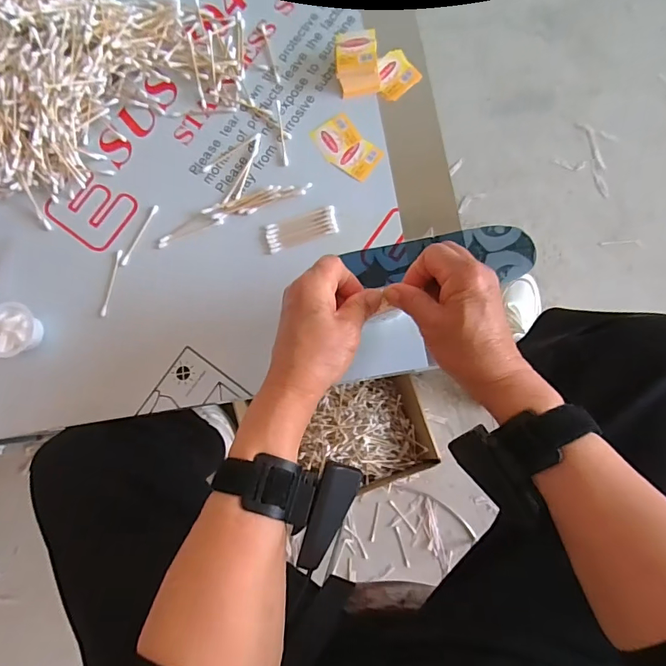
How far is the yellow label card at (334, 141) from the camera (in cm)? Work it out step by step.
Edge pixels: (330, 118), (355, 154)
Actual size ≈ 4.5 cm
Apparent size = √((355 - 330)² + (154 - 118)²) = 44 px
Focal length ≈ 450 px
Distance from the camera = focal length × actual size / apparent size = 450 × 4.5 / 44 = 46.0 cm
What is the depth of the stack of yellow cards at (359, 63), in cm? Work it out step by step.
Edge pixels: (354, 31), (358, 96)
Actual size ≈ 6.6 cm
Apparent size = √((358 - 354)² + (96 - 31)²) = 65 px
Distance from the camera = focal length × actual size / apparent size = 450 × 6.6 / 65 = 45.7 cm
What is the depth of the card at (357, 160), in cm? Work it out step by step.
Edge pixels: (369, 142), (345, 174)
Actual size ≈ 4.1 cm
Apparent size = √((369 - 345)² + (174 - 142)²) = 40 px
Distance from the camera = focal length × actual size / apparent size = 450 × 4.1 / 40 = 46.1 cm
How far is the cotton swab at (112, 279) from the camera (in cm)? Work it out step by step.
Edge pixels: (119, 249), (102, 317)
Actual size ≈ 7.3 cm
Apparent size = √((119 - 102)² + (317 - 249)²) = 70 px
Distance from the camera = focal length × actual size / apparent size = 450 × 7.3 / 70 = 46.9 cm
